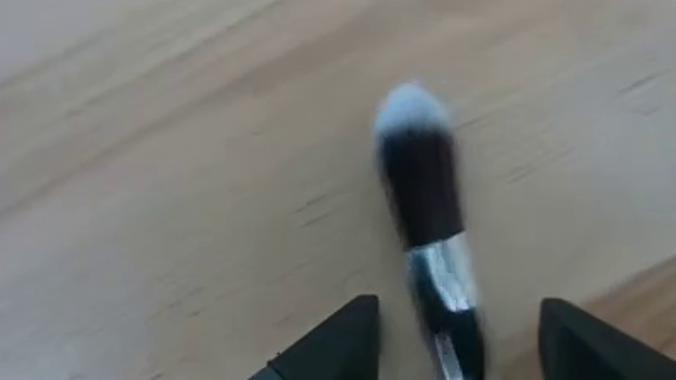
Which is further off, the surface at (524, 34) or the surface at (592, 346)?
The surface at (524, 34).
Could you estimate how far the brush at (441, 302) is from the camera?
10.3 cm.
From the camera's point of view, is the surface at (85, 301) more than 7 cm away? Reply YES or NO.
YES.
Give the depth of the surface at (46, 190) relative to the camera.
11.4 cm.
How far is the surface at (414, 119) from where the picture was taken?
10.4 cm.
